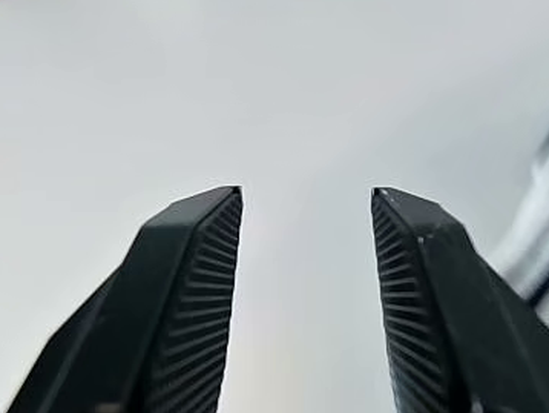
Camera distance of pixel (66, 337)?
about 0.064 m
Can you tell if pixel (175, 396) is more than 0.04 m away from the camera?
yes
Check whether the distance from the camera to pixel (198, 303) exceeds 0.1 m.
no
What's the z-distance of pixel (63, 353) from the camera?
about 0.063 m
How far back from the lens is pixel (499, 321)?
about 0.057 m
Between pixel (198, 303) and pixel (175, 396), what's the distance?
about 0.013 m
